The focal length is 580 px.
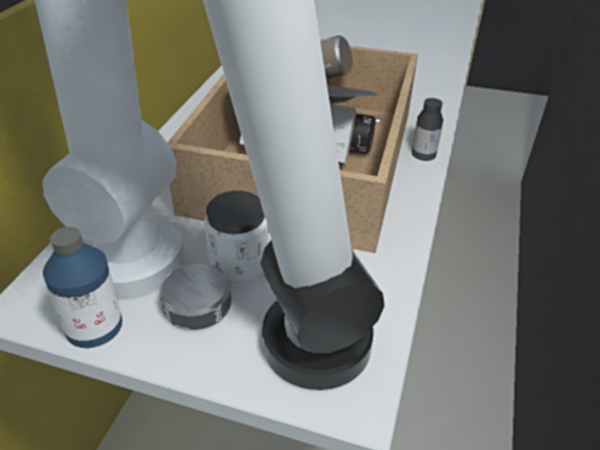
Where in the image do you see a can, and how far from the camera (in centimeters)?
(195, 296), 69.0 centimeters

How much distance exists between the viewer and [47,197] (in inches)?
26.20

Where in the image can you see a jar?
(236,234)

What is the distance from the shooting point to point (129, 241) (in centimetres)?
71.0

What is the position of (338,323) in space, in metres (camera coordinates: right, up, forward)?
(0.039, -0.098, 0.581)

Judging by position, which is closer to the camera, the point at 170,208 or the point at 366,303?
the point at 366,303

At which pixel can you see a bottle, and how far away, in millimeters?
(81,290), 615 millimeters

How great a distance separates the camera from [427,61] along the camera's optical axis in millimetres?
1277

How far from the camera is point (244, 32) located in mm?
378

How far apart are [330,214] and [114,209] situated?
0.865 ft

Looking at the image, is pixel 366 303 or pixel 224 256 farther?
pixel 224 256

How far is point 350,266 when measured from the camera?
0.575 meters

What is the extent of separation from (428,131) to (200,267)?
1.460ft

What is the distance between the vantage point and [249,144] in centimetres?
45.9

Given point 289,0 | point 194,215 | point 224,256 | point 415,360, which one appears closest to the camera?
point 289,0

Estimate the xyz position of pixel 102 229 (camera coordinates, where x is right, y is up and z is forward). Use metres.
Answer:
(-0.227, -0.006, 0.667)

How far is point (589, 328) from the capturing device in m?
1.082

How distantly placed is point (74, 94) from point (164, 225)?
0.827ft

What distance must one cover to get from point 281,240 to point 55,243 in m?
0.245

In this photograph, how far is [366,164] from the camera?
963 mm
